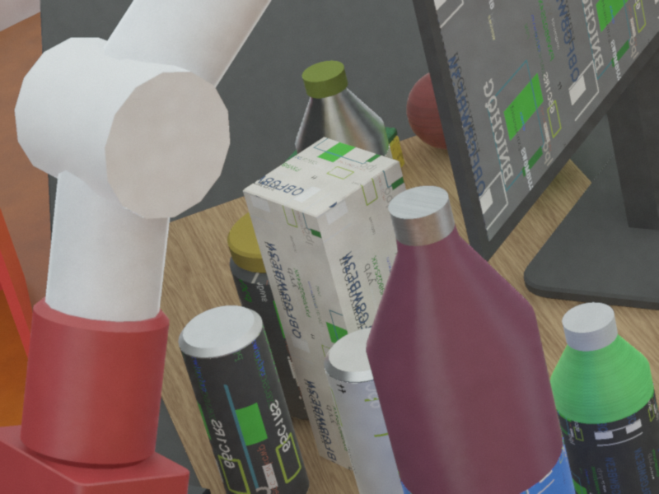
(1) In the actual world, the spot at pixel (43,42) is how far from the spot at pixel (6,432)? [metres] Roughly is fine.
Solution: Best guess: 1.3 m.
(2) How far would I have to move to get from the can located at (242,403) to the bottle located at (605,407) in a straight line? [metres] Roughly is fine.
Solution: It comes to 0.2 m.
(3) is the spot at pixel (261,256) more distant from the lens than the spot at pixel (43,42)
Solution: no
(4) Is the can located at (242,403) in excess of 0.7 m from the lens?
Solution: yes
